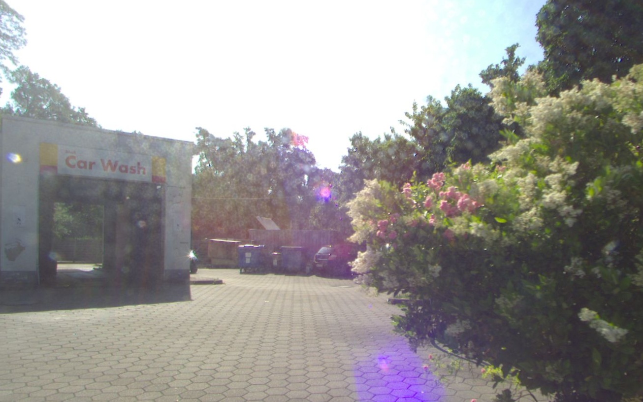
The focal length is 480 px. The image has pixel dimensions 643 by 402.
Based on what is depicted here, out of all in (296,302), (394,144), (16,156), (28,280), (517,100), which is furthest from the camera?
(394,144)

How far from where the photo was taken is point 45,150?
1438 centimetres

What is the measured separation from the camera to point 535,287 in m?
2.14

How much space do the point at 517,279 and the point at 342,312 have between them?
7209 millimetres

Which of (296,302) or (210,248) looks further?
(210,248)

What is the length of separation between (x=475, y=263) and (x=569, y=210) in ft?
1.81

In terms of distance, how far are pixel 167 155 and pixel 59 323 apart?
929 centimetres

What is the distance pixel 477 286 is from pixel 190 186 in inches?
596

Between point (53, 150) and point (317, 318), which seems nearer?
point (317, 318)

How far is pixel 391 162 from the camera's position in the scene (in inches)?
1005

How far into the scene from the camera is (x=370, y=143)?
85.6 feet

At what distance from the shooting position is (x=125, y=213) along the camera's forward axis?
77.4 ft

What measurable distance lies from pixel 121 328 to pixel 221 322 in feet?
4.86

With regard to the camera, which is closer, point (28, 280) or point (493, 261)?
point (493, 261)

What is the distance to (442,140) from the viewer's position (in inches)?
853

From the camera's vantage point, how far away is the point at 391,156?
2610 cm

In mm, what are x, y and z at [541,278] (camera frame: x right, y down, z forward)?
(979, 329, 2084)

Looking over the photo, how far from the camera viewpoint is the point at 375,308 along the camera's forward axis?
959cm

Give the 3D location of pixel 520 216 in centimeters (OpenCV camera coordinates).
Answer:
(90, 7, 215)

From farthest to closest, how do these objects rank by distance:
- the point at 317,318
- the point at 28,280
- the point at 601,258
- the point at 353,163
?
the point at 353,163 > the point at 28,280 > the point at 317,318 > the point at 601,258

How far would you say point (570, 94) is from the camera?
7.60ft

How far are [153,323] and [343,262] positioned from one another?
1560 cm

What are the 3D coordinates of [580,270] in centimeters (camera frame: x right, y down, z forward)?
(114, 29, 206)
